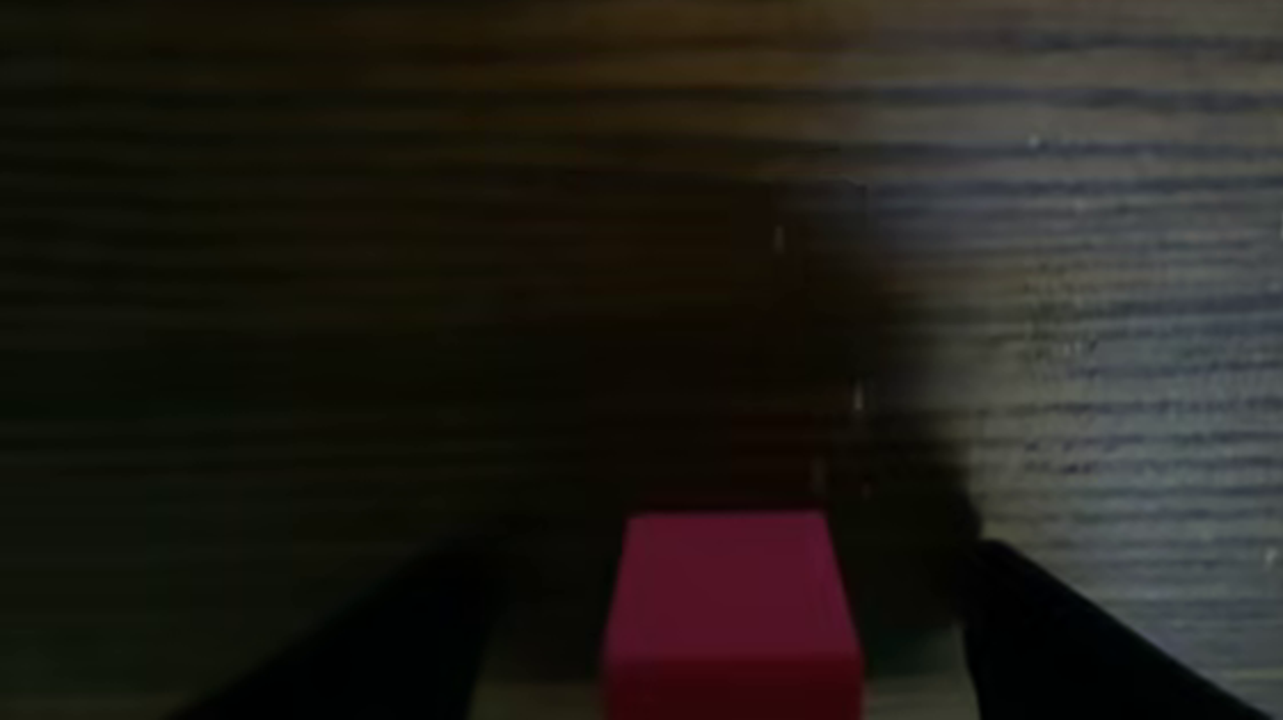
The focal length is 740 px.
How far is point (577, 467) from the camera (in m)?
0.095
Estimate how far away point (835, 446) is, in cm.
9.4
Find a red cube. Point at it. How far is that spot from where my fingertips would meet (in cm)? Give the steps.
Where the fingertips would meet: pixel (717, 584), depth ≈ 9.6 cm
Red cube: pixel (728, 636), depth ≈ 7.1 cm
Forward = object depth - fingertip depth = 7.1 - 9.6 = -2.5 cm
Right of the fingertips ≈ 0.1 cm
Down from the fingertips ≈ -0.4 cm
Total distance = √(forward² + right² + down²) = √((-2.5)² + 0.1² + (-0.4)²) = 2.5 cm
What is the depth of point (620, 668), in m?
0.069
